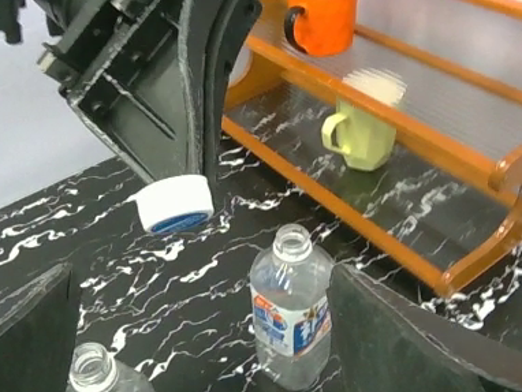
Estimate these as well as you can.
When the wrist drifts left in the image from above the labelled bottle at (291, 314), is it going away from or toward the white-and-blue bottle cap at (174, 206)? -> toward
If the white-and-blue bottle cap at (174, 206) and the labelled bottle at (291, 314) traded places in a tray, with the white-and-blue bottle cap at (174, 206) moving to where the labelled bottle at (291, 314) is, which way in the image would the white-and-blue bottle cap at (174, 206) move, left or right? -> right
Moving straight at a fixed speed, which of the labelled bottle at (291, 314) or the white-and-blue bottle cap at (174, 206) would take the camera more seconds to touch? -> the labelled bottle
